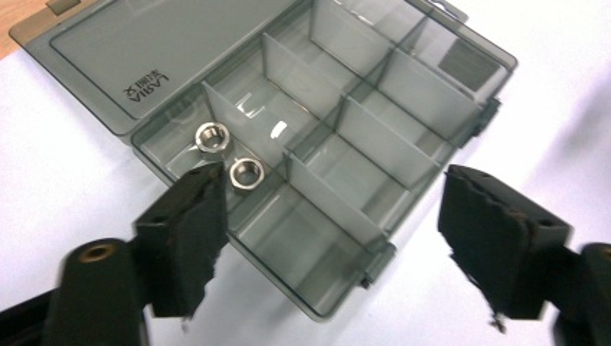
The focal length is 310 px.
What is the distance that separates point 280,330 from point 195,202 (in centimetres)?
12.0

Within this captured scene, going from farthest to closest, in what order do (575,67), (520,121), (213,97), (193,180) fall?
(575,67) > (520,121) > (213,97) > (193,180)

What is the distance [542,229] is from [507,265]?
0.01m

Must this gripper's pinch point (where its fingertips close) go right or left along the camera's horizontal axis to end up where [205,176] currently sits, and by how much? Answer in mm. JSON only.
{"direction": "left", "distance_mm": 38}

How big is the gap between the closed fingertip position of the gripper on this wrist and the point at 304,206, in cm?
7.9

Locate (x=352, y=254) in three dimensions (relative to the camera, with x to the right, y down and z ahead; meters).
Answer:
(0.027, 0.048, 0.184)

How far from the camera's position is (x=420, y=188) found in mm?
188

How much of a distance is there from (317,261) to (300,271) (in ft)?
0.04

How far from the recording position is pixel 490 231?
76 millimetres

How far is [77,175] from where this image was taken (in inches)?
7.38

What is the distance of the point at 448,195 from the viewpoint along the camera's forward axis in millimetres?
93

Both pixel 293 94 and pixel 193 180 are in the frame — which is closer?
pixel 193 180

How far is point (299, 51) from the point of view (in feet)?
0.76

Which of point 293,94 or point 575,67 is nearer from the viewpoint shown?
point 293,94

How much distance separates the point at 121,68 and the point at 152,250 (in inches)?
7.19

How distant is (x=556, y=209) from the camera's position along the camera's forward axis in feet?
0.67

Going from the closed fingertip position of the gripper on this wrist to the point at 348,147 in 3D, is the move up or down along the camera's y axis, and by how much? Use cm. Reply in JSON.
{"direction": "up", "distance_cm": 2.4}

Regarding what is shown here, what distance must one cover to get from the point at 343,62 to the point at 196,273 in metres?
0.19

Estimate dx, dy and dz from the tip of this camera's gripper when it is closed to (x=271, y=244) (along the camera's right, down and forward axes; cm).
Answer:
(-2.9, 3.4, 6.9)

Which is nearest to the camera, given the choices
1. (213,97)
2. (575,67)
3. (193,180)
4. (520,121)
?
(193,180)

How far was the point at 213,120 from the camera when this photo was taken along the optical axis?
0.664ft

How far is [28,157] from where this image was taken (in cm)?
18.9

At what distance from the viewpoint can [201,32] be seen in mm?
223

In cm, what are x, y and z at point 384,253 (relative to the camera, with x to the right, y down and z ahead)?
(3.9, 3.9, 15.4)

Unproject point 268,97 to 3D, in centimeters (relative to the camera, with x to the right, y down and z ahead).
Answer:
(-2.5, -5.2, 21.6)

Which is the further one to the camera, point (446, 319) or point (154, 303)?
point (446, 319)

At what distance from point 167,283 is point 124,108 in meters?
0.15
